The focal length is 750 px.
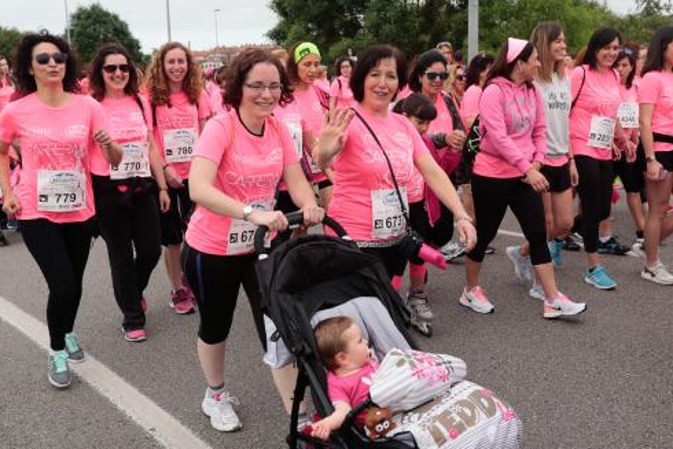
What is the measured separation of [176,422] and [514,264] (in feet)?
11.3

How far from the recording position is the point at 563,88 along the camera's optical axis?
18.2 ft

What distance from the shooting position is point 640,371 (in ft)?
14.2

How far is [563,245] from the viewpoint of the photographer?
7.29 metres

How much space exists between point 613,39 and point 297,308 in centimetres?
422

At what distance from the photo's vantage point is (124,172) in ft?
17.2

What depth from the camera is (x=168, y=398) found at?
4.26m

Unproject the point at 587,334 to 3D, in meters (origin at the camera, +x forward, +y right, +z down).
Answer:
(4.98, 1.68, 0.74)

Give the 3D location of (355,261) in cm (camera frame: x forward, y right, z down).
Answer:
(321, 8, 16)

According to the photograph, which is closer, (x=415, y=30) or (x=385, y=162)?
(x=385, y=162)

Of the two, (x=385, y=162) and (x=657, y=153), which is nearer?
(x=385, y=162)

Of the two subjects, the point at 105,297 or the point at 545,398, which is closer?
the point at 545,398

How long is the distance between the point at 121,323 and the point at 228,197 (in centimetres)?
263

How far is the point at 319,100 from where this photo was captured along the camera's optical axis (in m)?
6.73

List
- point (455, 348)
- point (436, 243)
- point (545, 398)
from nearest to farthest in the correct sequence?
point (545, 398), point (455, 348), point (436, 243)

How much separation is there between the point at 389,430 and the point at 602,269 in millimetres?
4079

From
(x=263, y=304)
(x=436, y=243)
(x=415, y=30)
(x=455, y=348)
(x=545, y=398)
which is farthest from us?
(x=415, y=30)

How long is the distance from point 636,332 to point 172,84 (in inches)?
154

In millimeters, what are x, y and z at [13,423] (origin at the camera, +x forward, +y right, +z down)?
(4015, -1713, 1055)

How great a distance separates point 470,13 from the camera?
14911mm

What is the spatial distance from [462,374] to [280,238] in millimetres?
1191

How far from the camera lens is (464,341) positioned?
4.97 metres

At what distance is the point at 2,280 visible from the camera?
6.86 m
